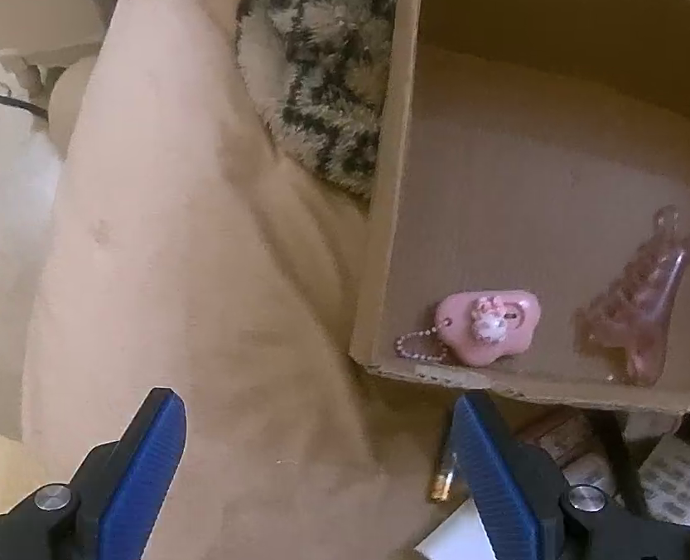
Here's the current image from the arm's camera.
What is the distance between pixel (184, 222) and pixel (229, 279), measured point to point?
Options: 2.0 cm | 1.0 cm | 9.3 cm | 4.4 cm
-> 4.4 cm
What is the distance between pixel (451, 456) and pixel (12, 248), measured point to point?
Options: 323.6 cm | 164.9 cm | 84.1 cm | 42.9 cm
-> 84.1 cm
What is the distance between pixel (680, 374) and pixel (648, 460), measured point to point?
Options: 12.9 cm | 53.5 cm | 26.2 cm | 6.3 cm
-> 6.3 cm
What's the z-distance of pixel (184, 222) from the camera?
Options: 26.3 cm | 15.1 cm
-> 26.3 cm
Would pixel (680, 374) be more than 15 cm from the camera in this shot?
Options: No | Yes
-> Yes
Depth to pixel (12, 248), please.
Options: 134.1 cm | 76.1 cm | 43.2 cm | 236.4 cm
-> 76.1 cm
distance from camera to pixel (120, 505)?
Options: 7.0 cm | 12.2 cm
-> 7.0 cm
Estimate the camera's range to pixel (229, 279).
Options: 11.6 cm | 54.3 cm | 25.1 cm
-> 25.1 cm
